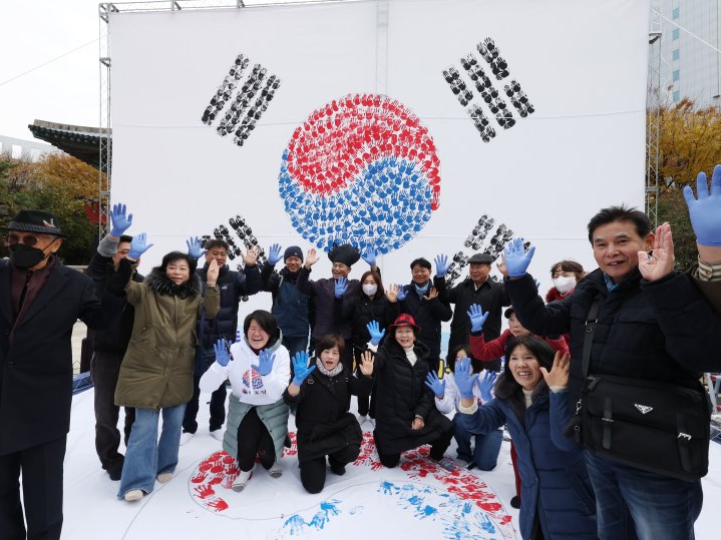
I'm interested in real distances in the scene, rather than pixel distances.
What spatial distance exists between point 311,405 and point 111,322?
1271 mm

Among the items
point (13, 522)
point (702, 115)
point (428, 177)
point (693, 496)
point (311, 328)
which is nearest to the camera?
point (693, 496)

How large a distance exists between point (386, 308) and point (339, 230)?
2.22 meters

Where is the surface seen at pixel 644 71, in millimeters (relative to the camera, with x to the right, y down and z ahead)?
(3446, -2414, 4970)

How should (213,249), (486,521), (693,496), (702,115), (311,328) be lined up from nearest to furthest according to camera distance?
(693,496), (486,521), (213,249), (311,328), (702,115)

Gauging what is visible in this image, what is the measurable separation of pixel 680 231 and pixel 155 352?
38.0ft

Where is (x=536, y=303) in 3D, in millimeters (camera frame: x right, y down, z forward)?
(629, 118, 1455)

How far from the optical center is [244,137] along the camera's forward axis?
5575mm

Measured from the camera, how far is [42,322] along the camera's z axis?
4.99 feet

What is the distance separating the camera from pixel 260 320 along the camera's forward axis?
2.47 metres

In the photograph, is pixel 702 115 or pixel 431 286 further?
pixel 702 115

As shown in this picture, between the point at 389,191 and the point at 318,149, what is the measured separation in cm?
113

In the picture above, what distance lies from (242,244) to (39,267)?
399 centimetres

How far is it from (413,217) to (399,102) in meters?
1.54

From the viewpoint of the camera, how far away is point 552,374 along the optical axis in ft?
4.69

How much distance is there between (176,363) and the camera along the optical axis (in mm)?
2353

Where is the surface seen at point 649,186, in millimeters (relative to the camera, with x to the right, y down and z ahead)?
(3662, -1058, 5192)

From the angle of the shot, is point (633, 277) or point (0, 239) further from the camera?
point (0, 239)

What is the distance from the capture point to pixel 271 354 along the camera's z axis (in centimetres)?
241

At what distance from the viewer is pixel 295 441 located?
10.0ft

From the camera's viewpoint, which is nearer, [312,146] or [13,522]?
[13,522]

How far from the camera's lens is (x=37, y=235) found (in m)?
1.57

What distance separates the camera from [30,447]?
1497 mm
